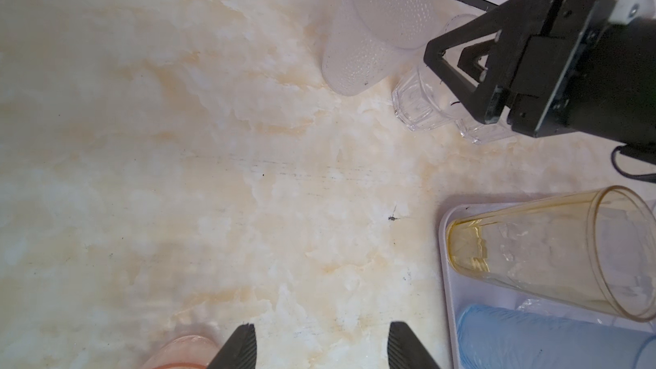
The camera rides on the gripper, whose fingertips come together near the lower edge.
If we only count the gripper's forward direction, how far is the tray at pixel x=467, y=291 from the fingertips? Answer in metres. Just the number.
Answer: 0.157
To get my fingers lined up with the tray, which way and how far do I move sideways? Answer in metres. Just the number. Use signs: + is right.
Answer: 0.167
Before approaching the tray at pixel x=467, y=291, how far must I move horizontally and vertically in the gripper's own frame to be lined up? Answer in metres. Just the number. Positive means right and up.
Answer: (0.167, -0.146)
